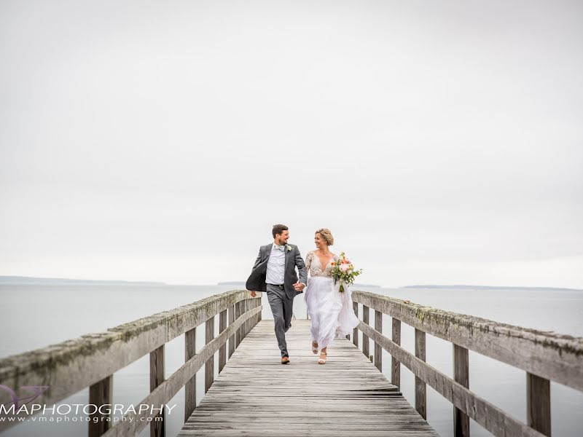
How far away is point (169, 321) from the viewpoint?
3.85 metres

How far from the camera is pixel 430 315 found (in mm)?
4302

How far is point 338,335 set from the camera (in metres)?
7.92

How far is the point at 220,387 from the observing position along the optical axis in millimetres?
5796

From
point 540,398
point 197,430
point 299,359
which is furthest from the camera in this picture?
point 299,359

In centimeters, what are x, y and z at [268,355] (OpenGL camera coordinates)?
(-36, -218, -831)

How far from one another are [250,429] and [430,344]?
3306cm

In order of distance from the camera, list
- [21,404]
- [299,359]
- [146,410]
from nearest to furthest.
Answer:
[21,404], [146,410], [299,359]

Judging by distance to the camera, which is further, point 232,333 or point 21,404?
point 232,333

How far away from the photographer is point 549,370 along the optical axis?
2.40 meters

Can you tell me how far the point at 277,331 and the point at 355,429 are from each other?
127 inches

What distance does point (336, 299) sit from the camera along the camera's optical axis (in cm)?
762

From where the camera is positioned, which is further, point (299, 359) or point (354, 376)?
point (299, 359)

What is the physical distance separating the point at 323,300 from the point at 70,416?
12.4 metres

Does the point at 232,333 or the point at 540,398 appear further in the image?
the point at 232,333

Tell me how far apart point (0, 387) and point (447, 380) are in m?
3.04

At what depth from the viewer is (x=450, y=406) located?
17253mm

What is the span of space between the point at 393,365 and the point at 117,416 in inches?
458

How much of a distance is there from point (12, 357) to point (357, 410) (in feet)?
11.6

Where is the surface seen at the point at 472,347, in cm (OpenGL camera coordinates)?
(116, -83, -336)

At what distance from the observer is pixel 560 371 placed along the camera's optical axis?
7.61 ft

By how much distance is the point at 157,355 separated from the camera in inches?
146

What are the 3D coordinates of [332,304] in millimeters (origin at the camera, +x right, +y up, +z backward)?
(597, -1258, -7588)
